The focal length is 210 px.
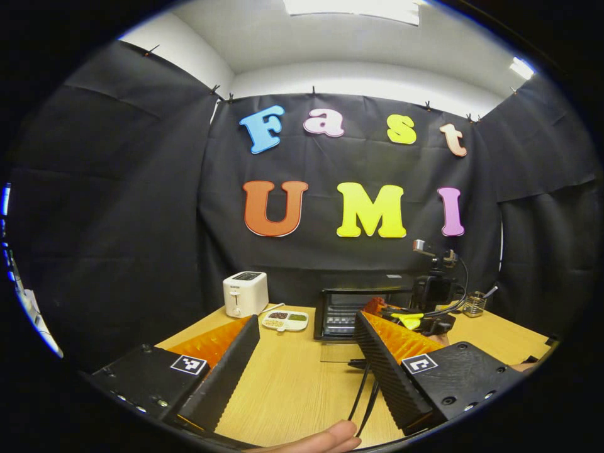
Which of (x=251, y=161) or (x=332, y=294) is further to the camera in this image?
(x=251, y=161)

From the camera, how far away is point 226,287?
2.031 ft

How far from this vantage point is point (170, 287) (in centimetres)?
70.4

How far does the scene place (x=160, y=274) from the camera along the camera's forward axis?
668mm

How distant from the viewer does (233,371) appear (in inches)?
2.98

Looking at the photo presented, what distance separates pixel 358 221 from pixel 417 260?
1.181 feet

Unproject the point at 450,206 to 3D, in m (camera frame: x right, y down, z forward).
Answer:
(0.765, -0.122, 0.827)

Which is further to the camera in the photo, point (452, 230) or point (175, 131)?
point (452, 230)

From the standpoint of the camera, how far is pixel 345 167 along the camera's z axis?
94.0 centimetres

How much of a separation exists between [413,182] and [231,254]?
0.99m

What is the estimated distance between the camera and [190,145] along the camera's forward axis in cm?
79.4

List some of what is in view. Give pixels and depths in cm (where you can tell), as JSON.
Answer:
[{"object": "small divided dish", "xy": [285, 321], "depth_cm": 61.0}, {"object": "oven", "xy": [342, 307]}]

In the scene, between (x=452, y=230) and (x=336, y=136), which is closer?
(x=452, y=230)

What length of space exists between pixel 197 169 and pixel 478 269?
160.4 cm

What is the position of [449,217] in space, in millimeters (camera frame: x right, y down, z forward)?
(749, -58, 824)

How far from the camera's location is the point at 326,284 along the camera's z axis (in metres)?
0.54

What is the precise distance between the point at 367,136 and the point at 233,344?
44.35 inches

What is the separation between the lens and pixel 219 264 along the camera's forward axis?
0.93 meters
